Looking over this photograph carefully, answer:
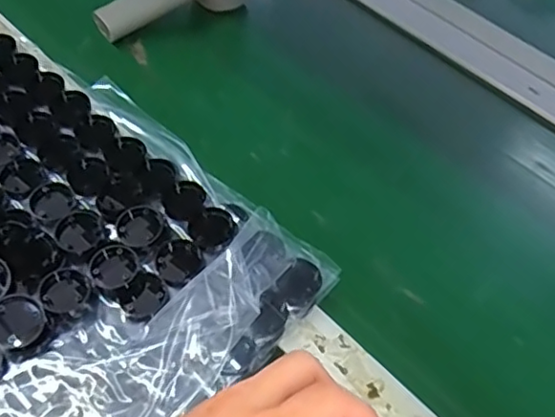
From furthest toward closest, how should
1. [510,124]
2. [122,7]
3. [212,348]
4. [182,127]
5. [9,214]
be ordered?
[510,124], [122,7], [182,127], [9,214], [212,348]

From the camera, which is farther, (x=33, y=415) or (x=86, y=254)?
(x=86, y=254)

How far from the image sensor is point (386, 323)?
409mm

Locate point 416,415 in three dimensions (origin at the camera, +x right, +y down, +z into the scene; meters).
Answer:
(0.083, 0.124, 0.370)

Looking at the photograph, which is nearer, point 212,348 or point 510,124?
point 212,348

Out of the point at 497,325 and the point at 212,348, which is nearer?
the point at 212,348

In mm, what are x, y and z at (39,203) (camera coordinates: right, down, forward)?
(-160, -4, 406)

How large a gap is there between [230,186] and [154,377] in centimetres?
15.1

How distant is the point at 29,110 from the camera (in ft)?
1.490

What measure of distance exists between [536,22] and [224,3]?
1587mm

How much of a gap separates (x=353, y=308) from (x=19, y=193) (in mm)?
238

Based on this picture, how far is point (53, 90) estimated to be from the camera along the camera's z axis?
465 mm

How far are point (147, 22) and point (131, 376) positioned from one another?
0.342 metres

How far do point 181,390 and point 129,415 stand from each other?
3.1 cm

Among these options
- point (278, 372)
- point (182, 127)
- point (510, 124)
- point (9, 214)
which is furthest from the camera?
point (510, 124)

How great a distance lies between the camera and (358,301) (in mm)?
414

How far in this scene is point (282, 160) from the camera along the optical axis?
1.658 feet

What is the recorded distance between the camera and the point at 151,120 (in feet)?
1.541

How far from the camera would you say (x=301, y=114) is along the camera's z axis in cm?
59.8

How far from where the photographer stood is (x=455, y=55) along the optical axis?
63.8 centimetres

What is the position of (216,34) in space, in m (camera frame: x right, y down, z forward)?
(-0.060, -0.169, 0.596)

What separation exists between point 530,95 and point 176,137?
344 millimetres

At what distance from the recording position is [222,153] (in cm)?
47.0
